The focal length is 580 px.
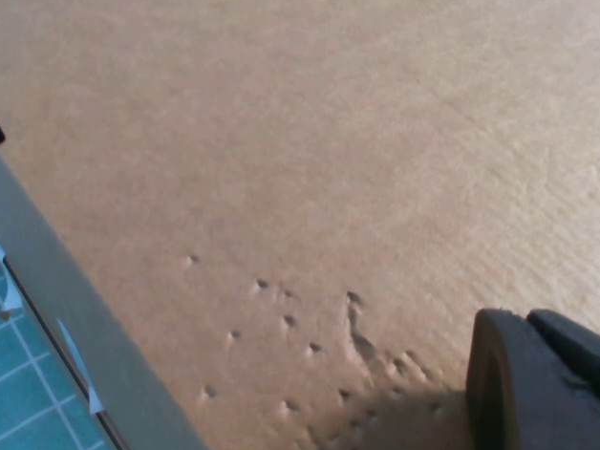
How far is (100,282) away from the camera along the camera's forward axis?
0.13m

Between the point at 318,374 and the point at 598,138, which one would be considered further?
the point at 598,138

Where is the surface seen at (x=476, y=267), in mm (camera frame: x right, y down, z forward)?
(43, 10, 144)

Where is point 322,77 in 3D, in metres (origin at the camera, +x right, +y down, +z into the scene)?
(0.007, -0.046, 0.183)

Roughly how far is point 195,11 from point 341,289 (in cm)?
11.7

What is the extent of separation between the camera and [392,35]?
20.2 centimetres

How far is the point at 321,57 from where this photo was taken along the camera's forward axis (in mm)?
189

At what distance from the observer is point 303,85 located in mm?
180

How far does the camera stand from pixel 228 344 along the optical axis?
0.403 feet

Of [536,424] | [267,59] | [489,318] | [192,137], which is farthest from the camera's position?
[267,59]

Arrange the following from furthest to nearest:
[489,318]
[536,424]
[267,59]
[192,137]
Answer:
[267,59]
[192,137]
[489,318]
[536,424]

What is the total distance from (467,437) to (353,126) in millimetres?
91

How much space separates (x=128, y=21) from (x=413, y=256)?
0.12 metres

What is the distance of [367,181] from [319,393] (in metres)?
0.06

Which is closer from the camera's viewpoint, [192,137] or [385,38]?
[192,137]

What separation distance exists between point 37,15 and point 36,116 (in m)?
0.05

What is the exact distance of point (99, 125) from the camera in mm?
160

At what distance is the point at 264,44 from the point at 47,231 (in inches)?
3.64

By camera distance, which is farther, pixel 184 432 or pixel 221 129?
pixel 221 129

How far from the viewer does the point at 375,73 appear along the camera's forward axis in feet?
0.62

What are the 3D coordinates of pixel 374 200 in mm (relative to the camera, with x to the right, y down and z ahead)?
(20, -7, 153)

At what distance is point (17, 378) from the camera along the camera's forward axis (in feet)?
1.27

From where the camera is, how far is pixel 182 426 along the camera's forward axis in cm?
11.6
